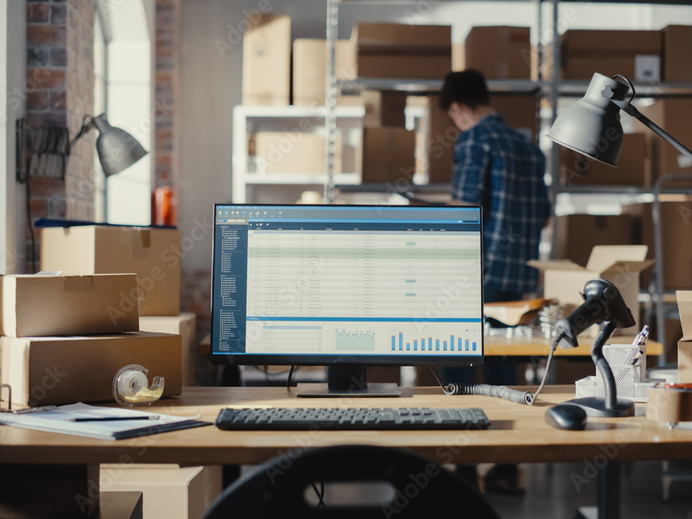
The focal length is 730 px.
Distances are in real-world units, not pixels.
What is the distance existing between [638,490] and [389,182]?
5.84 feet

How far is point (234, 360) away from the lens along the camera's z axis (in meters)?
1.48

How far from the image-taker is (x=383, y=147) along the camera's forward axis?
141 inches

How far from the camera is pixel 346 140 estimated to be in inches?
183

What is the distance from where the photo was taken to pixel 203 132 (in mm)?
4827

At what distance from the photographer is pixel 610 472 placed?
6.06ft

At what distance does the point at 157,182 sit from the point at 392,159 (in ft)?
5.33

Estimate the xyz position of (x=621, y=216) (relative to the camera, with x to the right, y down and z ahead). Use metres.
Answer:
(1.35, -0.21, 3.53)

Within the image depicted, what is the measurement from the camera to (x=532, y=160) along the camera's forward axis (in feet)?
10.1

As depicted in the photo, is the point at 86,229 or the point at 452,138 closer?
the point at 86,229

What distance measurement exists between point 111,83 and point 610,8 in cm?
327

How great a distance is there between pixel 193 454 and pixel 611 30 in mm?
3230

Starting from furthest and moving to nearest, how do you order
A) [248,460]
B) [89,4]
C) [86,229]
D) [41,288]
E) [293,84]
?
1. [293,84]
2. [89,4]
3. [86,229]
4. [41,288]
5. [248,460]

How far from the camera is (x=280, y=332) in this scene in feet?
4.89

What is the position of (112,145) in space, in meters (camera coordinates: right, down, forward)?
(-0.75, -0.37, 2.35)

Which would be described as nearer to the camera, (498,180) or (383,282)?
(383,282)

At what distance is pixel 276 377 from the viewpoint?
166 inches

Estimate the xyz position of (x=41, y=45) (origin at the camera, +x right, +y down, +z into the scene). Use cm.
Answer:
(-100, -70, 242)

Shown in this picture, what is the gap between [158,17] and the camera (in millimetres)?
4511

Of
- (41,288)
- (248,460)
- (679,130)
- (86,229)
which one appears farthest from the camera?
(679,130)

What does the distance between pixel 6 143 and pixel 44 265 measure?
0.38 metres

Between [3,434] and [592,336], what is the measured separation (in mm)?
1857

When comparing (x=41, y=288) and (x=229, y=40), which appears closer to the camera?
(x=41, y=288)
